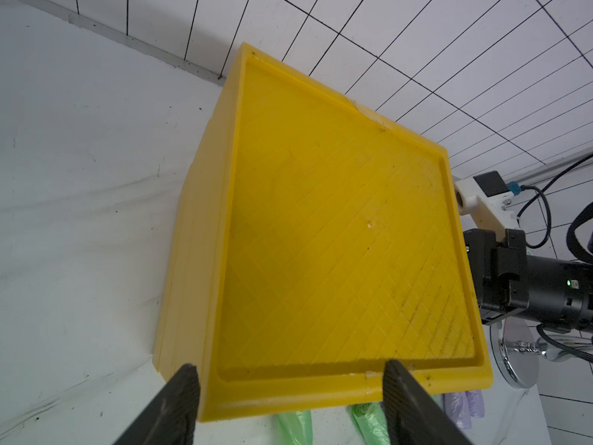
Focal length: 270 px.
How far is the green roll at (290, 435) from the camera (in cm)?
29.9
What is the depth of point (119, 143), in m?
0.328
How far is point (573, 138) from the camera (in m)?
0.602
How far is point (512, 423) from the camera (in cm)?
54.4
